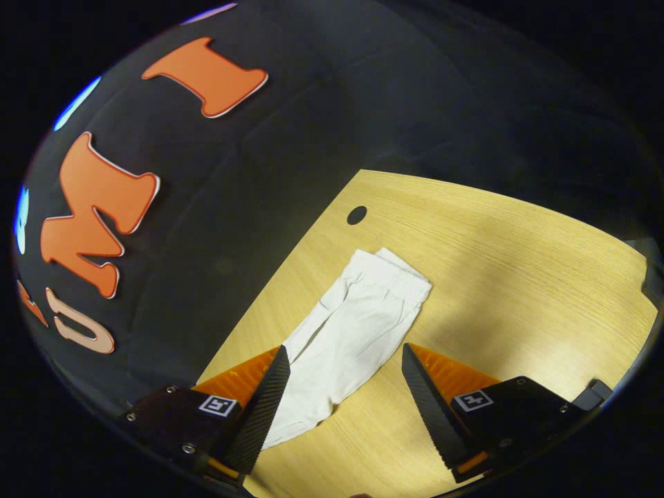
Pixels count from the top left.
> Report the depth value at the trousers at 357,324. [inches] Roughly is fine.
About 12 inches.
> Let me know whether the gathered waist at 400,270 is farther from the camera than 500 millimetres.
No.
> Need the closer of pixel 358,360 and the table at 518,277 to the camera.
The table at 518,277.
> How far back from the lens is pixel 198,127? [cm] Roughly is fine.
About 31 centimetres.
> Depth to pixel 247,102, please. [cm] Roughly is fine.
About 34 centimetres.
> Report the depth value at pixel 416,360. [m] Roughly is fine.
About 0.11 metres.
